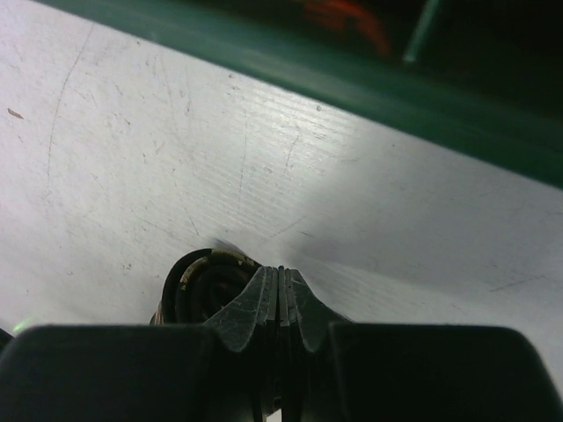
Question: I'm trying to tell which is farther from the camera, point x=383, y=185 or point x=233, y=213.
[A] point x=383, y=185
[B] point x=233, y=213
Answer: B

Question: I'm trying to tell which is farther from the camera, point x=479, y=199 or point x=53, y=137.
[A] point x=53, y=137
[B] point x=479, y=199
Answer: A

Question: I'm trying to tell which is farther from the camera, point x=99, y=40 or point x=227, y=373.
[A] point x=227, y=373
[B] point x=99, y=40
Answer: B

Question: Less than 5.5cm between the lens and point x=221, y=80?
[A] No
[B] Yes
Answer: A

